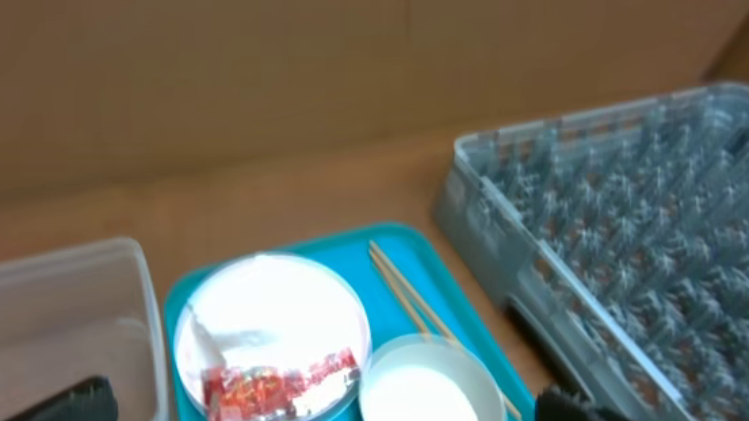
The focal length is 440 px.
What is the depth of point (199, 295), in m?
0.452
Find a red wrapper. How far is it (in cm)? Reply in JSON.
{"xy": [255, 397], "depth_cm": 36.7}
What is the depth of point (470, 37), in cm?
58.7
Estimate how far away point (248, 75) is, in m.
0.528
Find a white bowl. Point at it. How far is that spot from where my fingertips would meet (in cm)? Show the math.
Where the fingertips would meet: at (323, 400), depth ≈ 9.5 cm
White bowl: at (427, 378), depth ≈ 40.5 cm
Forward = object depth − fingertip depth = 40.5 − 9.5 = 31.0 cm
Right of the fingertips ≈ 9.3 cm
Down from the fingertips ≈ 8.9 cm
Straight-line distance = √(forward² + right² + down²) = √(31.0² + 9.3² + 8.9²) = 33.6 cm
